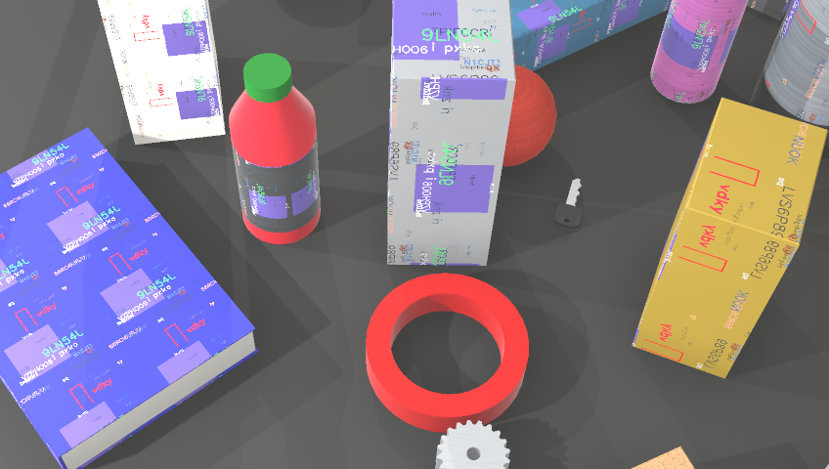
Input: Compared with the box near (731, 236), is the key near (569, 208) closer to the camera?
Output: no
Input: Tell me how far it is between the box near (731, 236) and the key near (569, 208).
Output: Close to 21 centimeters.
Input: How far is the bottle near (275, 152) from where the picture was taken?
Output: It's about 76 centimeters away.
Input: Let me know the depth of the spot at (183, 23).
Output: 80 centimeters, roughly.
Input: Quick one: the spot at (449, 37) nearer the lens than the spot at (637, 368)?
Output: yes
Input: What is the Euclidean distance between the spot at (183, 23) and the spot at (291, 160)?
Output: Approximately 12 centimeters.
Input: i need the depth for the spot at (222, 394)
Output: 78 centimeters, roughly.
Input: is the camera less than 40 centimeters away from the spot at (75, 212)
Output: no
